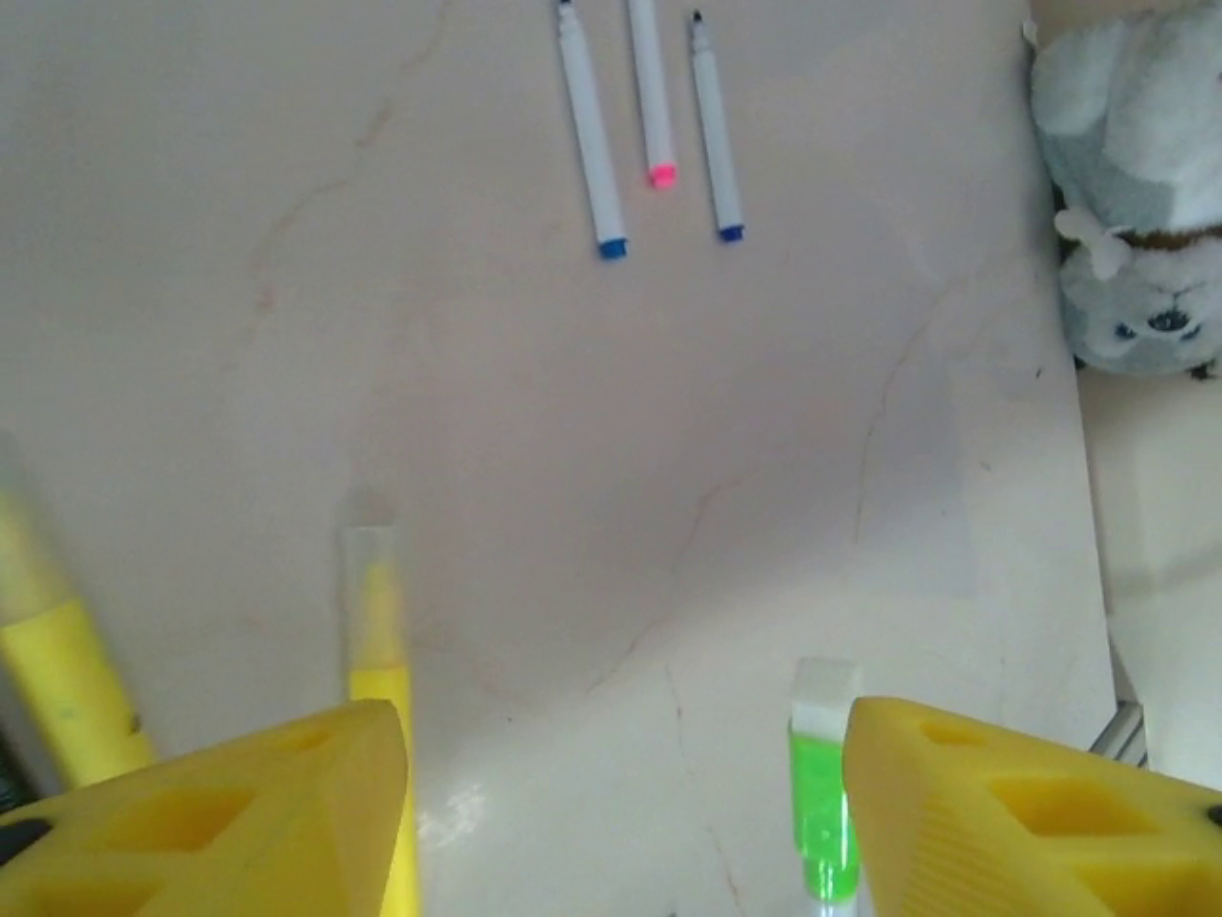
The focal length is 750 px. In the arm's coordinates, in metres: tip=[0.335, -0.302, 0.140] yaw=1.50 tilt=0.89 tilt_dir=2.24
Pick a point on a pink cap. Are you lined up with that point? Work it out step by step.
Pink cap: pixel (663, 176)
Where the gripper would land if lowered straight down: (293, 643)
Gap right in the picture ~ 0.118 m
Gap up in the picture ~ 0.152 m
Picture right, in the arm's axes = (cos(yaw), sin(yaw)) = (cos(1.50), sin(1.50)) = (0.071, 0.997)
Picture up, in the arm's axes = (-sin(yaw), cos(yaw)) = (-0.997, 0.071)
Move = gap right * picture right + gap up * picture up = 0.118 * (0.071, 0.997) + 0.152 * (-0.997, 0.071) = (-0.143, 0.128) m
Target = tip + move = (0.335, -0.302) + (-0.143, 0.128) = (0.192, -0.174) m
Distance to move = sqrt((-0.143)**2 + 0.128**2) = 0.192 m
Lined up (within 0.02 m)? 0.192 >= 0.02, so no
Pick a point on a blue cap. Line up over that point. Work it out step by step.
Blue cap: pixel (613, 249)
Where the gripper would land if lowered straight down: (293, 643)
Gap right in the picture ~ 0.095 m
Gap up in the picture ~ 0.120 m
Picture right, in the arm's axes = (cos(yaw), sin(yaw)) = (cos(1.50), sin(1.50)) = (0.071, 0.997)
Picture up, in the arm's axes = (-sin(yaw), cos(yaw)) = (-0.997, 0.071)
Move = gap right * picture right + gap up * picture up = 0.095 * (0.071, 0.997) + 0.120 * (-0.997, 0.071) = (-0.113, 0.103) m
Target = tip + move = (0.335, -0.302) + (-0.113, 0.103) = (0.222, -0.199) m
Distance to move = sqrt((-0.113)**2 + 0.103**2) = 0.153 m
Lined up before the move (within 0.02 m)? 0.153 >= 0.02, so no
